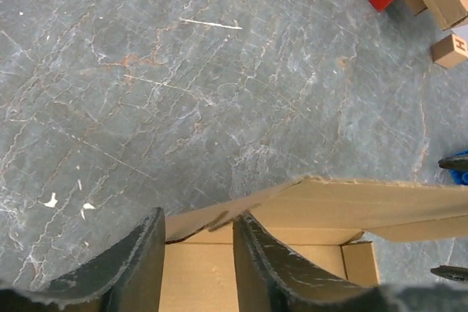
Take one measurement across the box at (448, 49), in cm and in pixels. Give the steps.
True size: about 4.0 cm
Opposite edges: (443, 39), (456, 65)
Size in pixels = sqrt((456 - 443)^2 + (65 - 39)^2) = 29 px
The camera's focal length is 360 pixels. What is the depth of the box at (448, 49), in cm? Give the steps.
Distance = focal length * true size / size in pixels = 360 * 4.0 / 29 = 49.7 cm
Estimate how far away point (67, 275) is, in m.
0.082
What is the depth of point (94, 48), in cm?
29.7
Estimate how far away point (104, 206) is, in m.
0.262
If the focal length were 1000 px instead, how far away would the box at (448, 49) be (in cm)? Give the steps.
Distance = focal length * true size / size in pixels = 1000 * 4.0 / 29 = 137.9 cm
